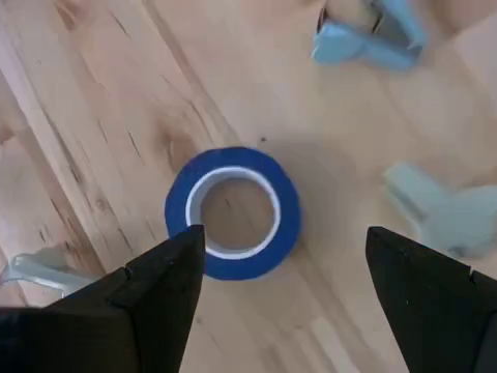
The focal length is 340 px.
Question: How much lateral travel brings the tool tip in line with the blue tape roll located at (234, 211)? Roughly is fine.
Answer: 2 cm left.

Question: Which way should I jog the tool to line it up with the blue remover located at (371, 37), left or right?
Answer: Right.

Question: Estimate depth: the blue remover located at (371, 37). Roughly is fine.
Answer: 16 cm.

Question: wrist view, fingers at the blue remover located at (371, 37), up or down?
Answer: Up.

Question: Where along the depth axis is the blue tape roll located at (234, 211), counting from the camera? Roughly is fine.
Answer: 18 cm.

